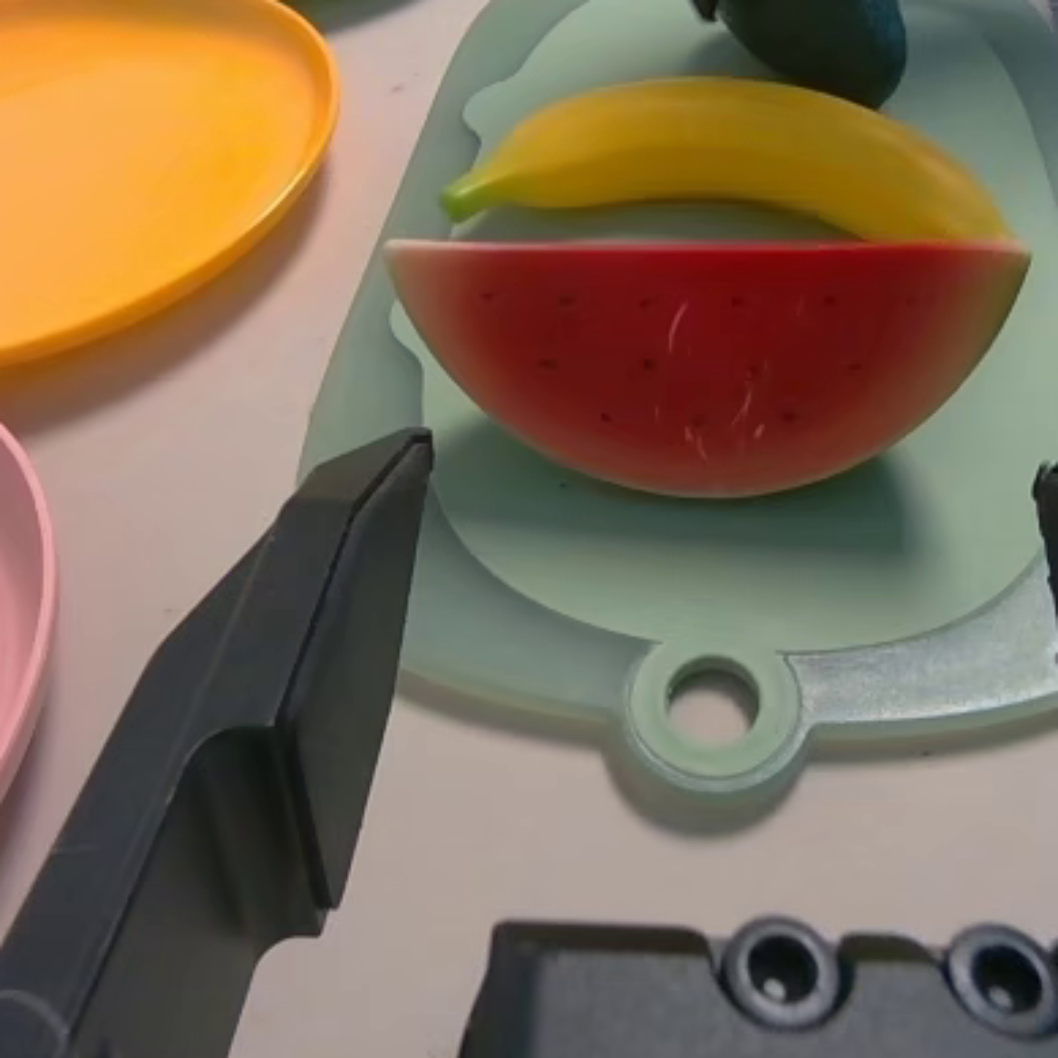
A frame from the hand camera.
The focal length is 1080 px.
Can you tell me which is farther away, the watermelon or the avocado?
the avocado

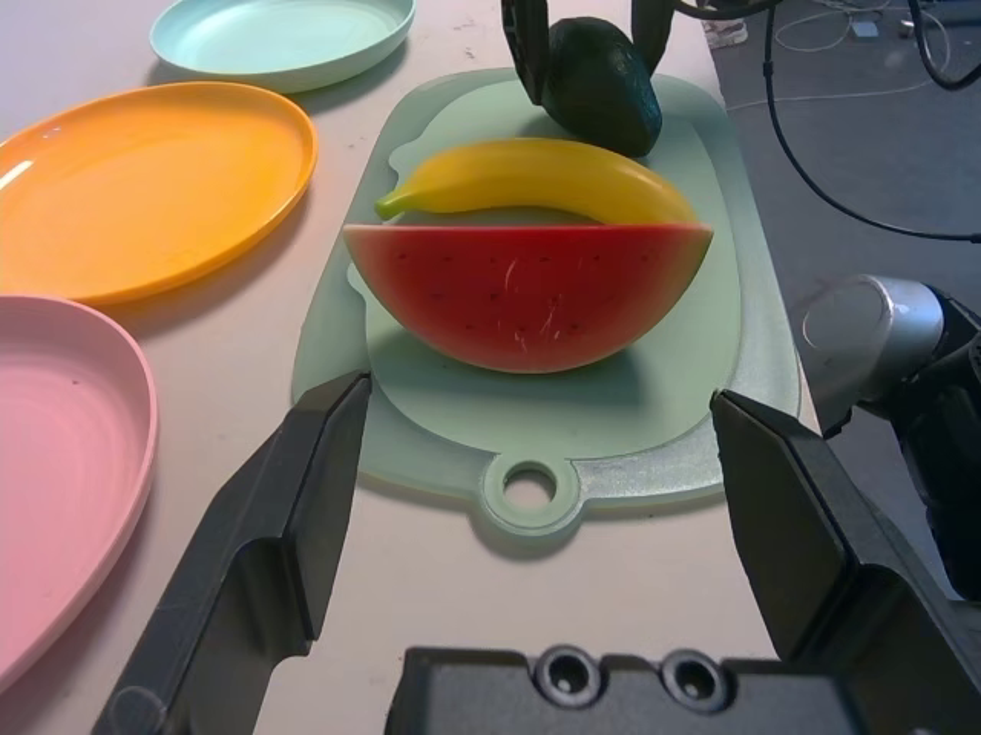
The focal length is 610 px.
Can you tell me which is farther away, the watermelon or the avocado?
the avocado

